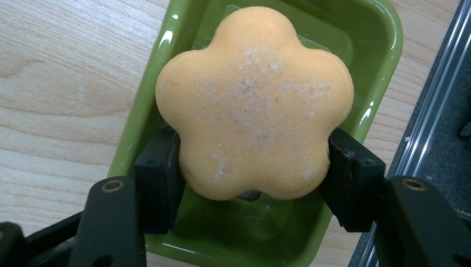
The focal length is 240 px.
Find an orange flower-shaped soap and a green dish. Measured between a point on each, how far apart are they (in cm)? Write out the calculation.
Orange flower-shaped soap: at (256, 100), depth ≈ 7.2 cm
Green dish: at (221, 230), depth ≈ 12.2 cm
Difference in the image plane ≈ 6.0 cm
Depth difference = 12.2 - 7.2 = 5.0 cm
Distance = √(difference in the image plane² + depth difference²) = √(6.0² + 5.0²) = 7.8 cm
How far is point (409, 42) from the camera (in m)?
0.137
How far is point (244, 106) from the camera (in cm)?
7.3
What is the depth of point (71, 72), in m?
0.117
